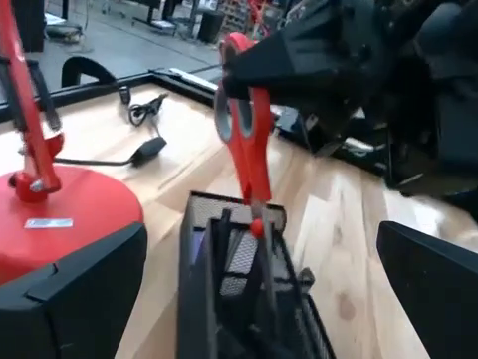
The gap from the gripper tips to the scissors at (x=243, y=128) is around 0.089m.
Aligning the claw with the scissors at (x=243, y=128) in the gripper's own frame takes 0.009m to the left and 0.022m up.
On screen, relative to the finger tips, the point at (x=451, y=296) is lower.
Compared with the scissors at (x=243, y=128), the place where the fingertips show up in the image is lower.
